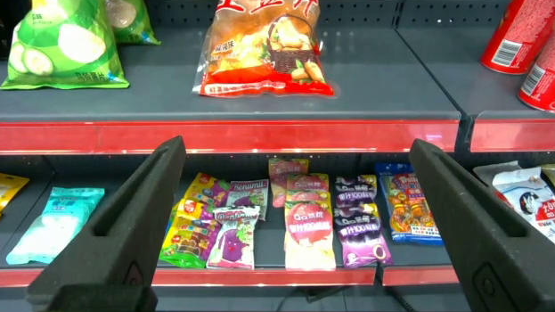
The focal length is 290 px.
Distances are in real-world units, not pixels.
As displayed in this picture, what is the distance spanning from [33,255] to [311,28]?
78.4 cm

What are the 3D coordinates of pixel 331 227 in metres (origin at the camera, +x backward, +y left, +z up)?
(-0.685, -0.127, -0.169)

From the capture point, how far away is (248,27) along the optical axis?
383 mm

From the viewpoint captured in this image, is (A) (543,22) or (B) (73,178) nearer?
(A) (543,22)

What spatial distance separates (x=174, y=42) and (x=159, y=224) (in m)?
0.496

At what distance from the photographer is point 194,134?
13.73 inches

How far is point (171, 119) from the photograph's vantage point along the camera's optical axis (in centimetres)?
35.0

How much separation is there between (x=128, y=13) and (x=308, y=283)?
63.6cm

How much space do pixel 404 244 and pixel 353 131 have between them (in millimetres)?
450

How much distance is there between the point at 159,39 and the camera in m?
0.527

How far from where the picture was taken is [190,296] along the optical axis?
937 millimetres

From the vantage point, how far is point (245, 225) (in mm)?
679

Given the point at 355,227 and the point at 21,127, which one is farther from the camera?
the point at 355,227

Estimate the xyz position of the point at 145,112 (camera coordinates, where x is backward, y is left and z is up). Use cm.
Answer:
(-35.5, 16.0, 5.2)

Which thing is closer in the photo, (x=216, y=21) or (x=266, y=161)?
(x=216, y=21)

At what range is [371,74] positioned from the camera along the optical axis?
43.7 cm

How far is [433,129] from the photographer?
36.2 centimetres

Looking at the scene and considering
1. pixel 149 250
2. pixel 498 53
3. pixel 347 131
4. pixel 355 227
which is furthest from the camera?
pixel 355 227

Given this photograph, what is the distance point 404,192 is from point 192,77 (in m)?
0.582

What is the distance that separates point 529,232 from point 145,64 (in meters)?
0.493

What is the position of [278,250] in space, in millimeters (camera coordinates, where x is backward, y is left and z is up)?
(-671, -2, -216)

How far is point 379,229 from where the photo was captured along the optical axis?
0.697 meters

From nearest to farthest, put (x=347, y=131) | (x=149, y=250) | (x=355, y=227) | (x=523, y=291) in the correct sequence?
(x=523, y=291) < (x=149, y=250) < (x=347, y=131) < (x=355, y=227)
